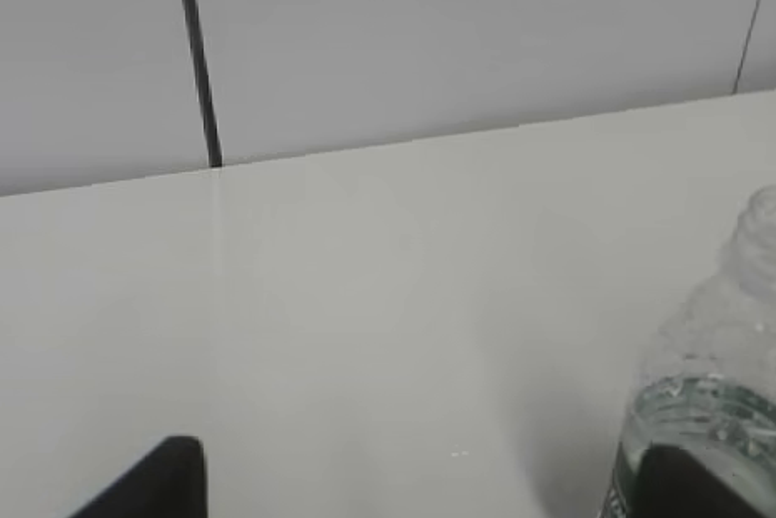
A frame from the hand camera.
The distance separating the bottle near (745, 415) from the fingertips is 133 millimetres.
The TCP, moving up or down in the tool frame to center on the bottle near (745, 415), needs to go 44 millimetres down.
